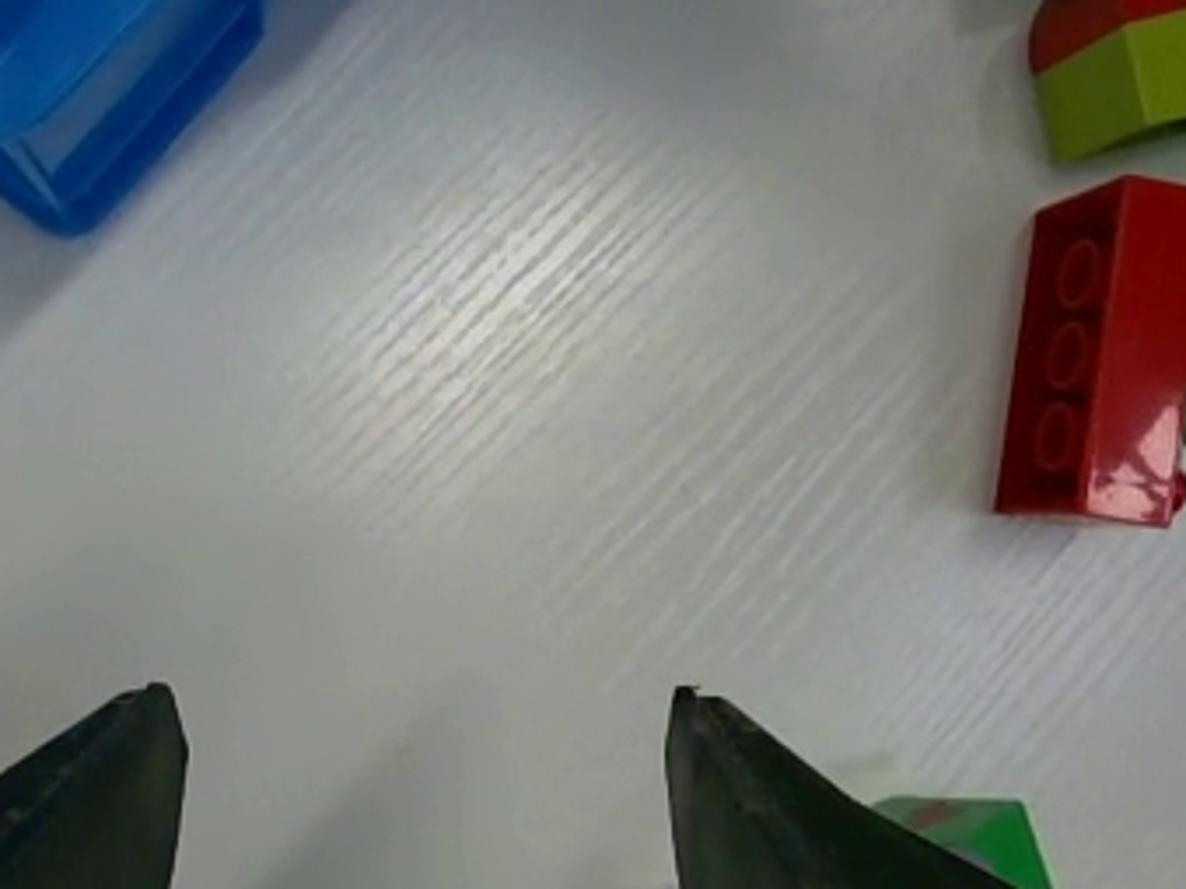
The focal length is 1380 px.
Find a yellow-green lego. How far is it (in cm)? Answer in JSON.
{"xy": [1173, 71], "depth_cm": 25.1}
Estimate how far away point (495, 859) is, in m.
0.268
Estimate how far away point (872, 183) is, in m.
0.275
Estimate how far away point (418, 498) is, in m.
0.264
